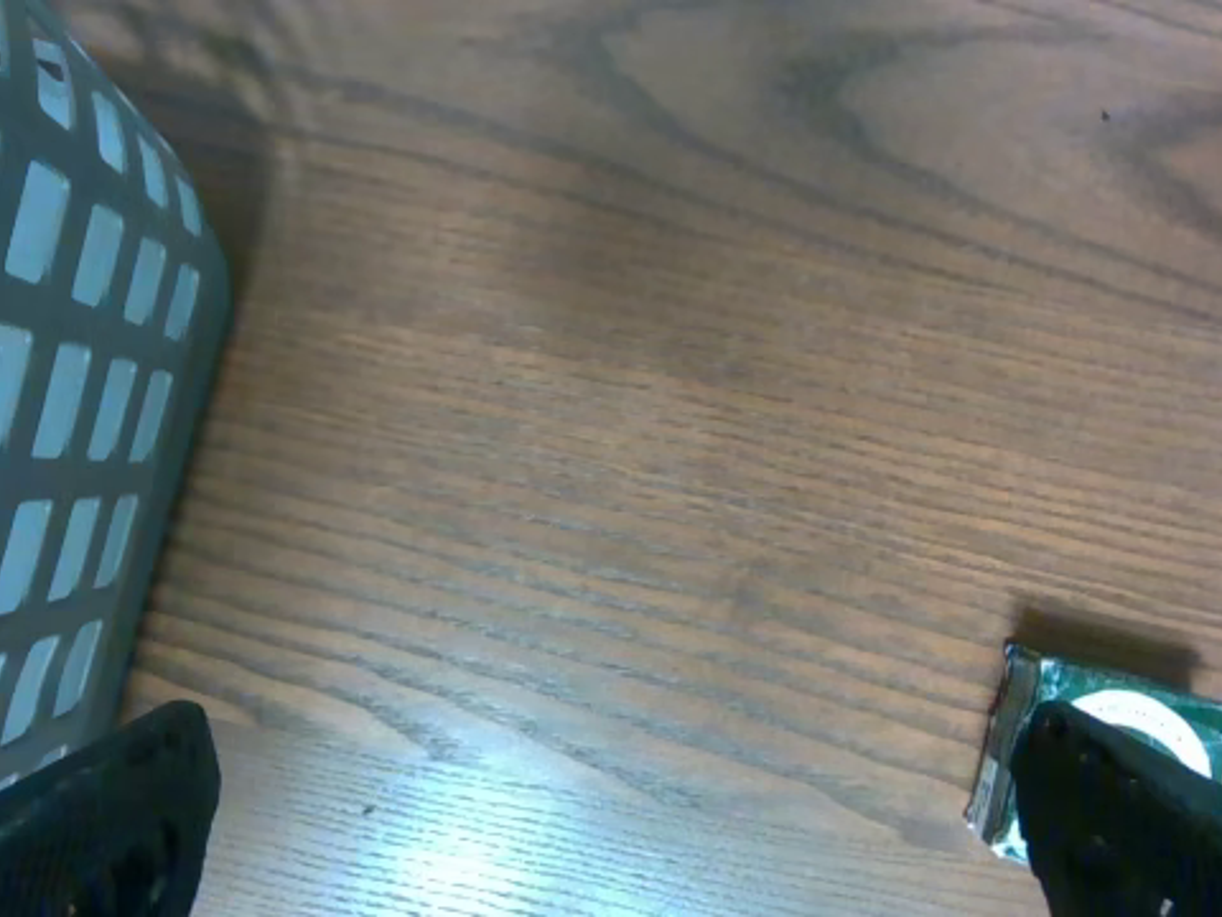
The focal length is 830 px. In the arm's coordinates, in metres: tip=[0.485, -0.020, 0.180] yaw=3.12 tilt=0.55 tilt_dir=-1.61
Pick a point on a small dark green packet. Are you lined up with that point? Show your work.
Small dark green packet: at (1195, 722)
Where the gripper would land: (599, 609)
Offset right in the image ≈ 0.180 m
Offset up in the image ≈ -0.030 m
Image right, in the arm's axes = (cos(yaw), sin(yaw)) = (cos(3.12), sin(3.12)) = (-1.000, 0.022)
Image up, in the arm's axes = (-sin(yaw), cos(yaw)) = (-0.022, -1.000)
Move = offset right × image right + offset up × image up = 0.180 × (-1.000, 0.022) + (-0.030) × (-0.022, -1.000) = (-0.179, 0.034) m
Target = tip + move = (0.485, -0.020) + (-0.179, 0.034) = (0.306, 0.014) m
Length of the move = √((-0.179)² + 0.034²) = 0.182 m
Lined up (within 0.02 m)? 0.182 ≥ 0.02, so no
